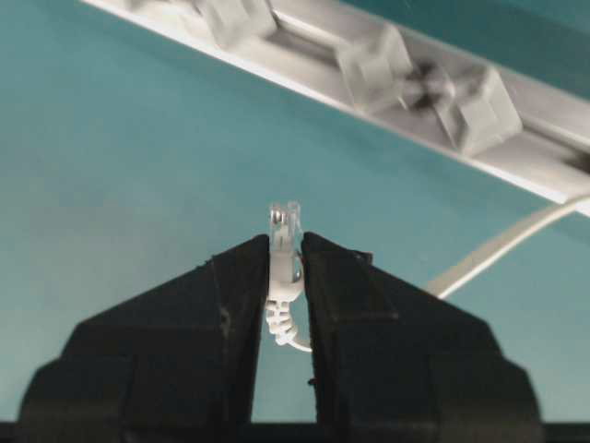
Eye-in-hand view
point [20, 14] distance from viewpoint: 9.6 in.
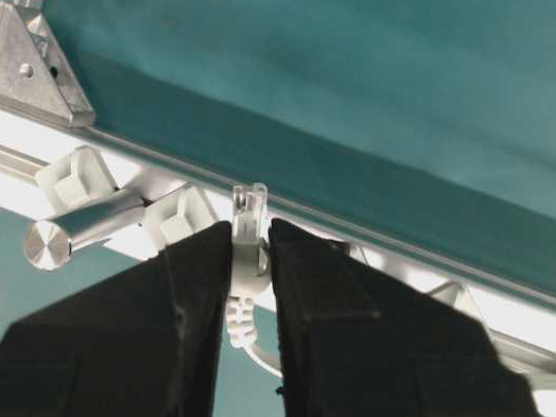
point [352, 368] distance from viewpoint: 3.1 in.
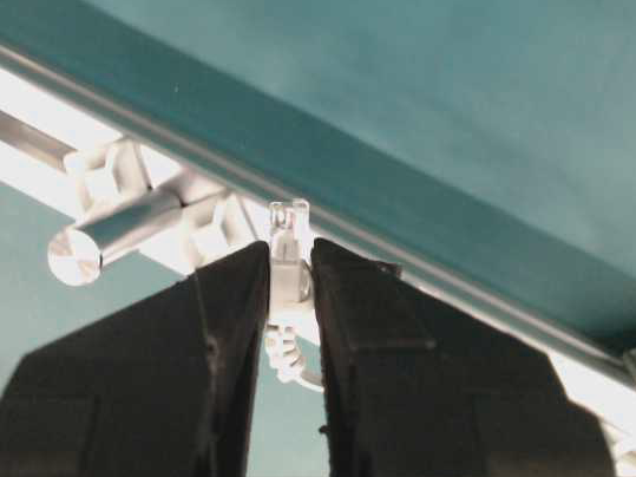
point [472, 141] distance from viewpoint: 8.5 in.
